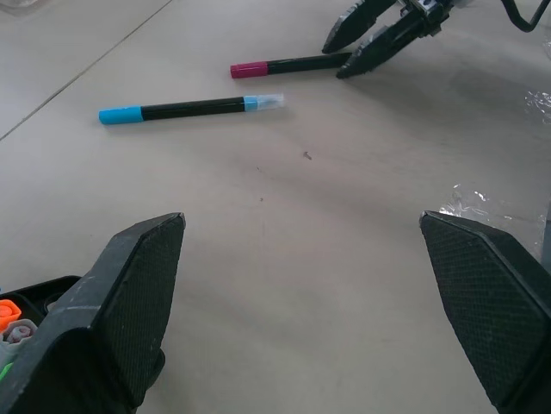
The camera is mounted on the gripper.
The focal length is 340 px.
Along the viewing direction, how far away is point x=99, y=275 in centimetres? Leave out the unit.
6.4
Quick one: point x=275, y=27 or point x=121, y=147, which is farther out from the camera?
point x=275, y=27
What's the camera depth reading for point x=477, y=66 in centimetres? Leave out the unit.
32.2
